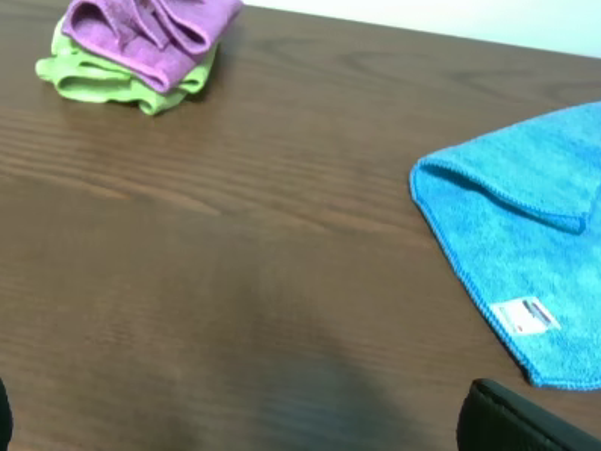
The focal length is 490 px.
Q: For alignment with the small white tag at (524,318), what lateral step should the arm take in meters? Digits only. Positive means right.
A: 0.170
Q: fingertips to the purple cloth at (152,20), forward component along the gripper's pointing direction only in meters? Digits only.
A: 0.324
Q: fingertip offset to the lime-green cloth at (91,79) in gripper frame in meters? Digits only. Use signs: + is right and up and forward.
A: [-0.106, 0.011, 0.317]
Q: Which direction, left or right, aligns the end effector with the blue cloth at (565,202)?
A: right
